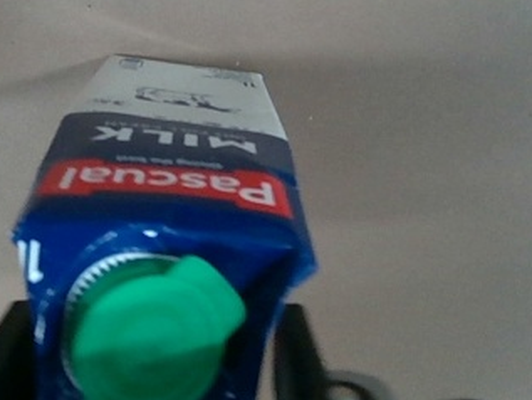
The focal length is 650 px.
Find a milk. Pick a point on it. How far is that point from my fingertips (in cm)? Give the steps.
Where the fingertips would meet: at (155, 359), depth ≈ 16.4 cm
Milk: at (166, 157), depth ≈ 16.3 cm
Forward = object depth - fingertip depth = 16.3 - 16.4 = -0.1 cm
Right of the fingertips ≈ 0.3 cm
Down from the fingertips ≈ -5.1 cm
Distance = sqrt(forward^2 + right^2 + down^2) = sqrt((-0.1)^2 + 0.3^2 + (-5.1)^2) = 5.1 cm
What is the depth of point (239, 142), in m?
0.18
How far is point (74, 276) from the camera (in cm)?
13.0
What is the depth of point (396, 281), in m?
0.34
